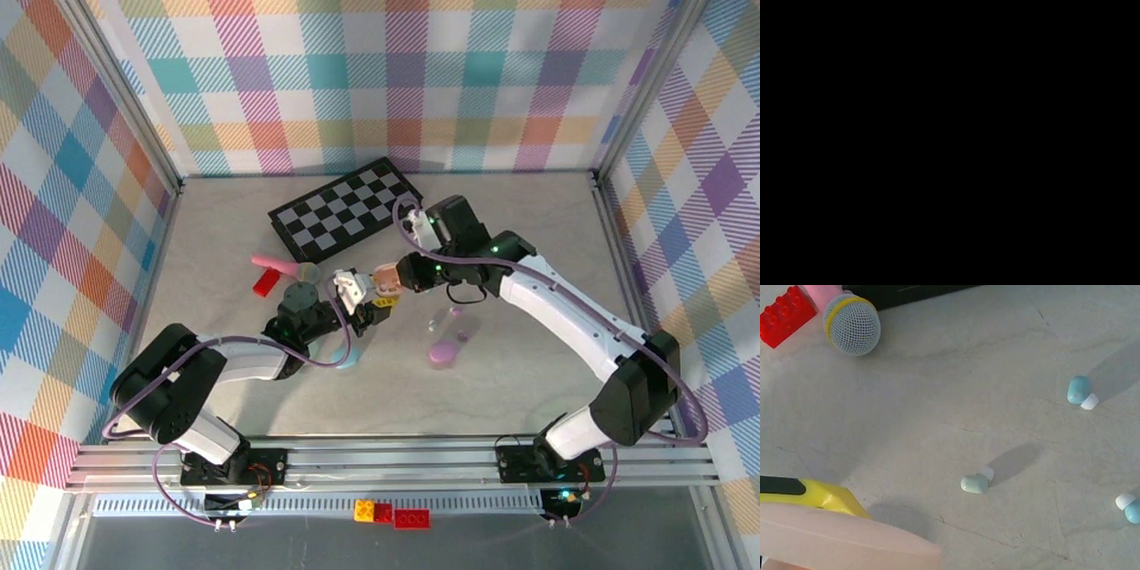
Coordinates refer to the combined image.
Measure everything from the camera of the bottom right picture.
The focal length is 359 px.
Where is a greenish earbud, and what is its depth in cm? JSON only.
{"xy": [976, 484], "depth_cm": 28.4}
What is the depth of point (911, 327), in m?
0.342
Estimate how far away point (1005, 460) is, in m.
0.291
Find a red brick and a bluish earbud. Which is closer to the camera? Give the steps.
Red brick: pixel (785, 317), depth ~ 37.5 cm
Bluish earbud: pixel (1079, 392), depth ~ 26.8 cm
Compare the depths: 26.8 < 37.5
Answer: bluish earbud
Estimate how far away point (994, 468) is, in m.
0.293
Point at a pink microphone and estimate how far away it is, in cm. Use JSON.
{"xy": [843, 314], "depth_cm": 31.0}
